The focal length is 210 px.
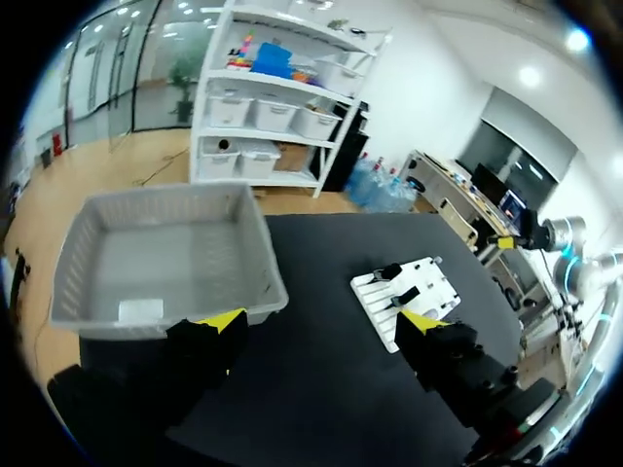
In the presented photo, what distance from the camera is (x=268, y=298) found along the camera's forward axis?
0.247 metres

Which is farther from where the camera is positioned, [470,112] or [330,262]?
[470,112]

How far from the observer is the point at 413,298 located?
351 millimetres

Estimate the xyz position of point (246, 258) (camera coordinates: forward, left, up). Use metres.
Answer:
(0.315, 0.120, -0.033)

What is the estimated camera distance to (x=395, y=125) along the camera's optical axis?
2130 mm

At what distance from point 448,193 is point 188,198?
319.8 centimetres

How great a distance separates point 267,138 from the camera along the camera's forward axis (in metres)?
1.334

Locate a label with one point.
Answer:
[141,309]

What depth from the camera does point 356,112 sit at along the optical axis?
168.0 centimetres

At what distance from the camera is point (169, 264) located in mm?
261

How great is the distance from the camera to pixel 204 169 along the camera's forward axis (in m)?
1.321

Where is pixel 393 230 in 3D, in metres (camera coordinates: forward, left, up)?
(0.564, -0.209, 0.022)

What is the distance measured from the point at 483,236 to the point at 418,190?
3.287 ft

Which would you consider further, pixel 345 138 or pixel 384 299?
pixel 345 138

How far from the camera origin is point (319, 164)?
74.27 inches

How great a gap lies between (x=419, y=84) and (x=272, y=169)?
2.037 m

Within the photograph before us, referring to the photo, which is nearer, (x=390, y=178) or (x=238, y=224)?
(x=238, y=224)

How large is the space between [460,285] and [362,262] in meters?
0.347
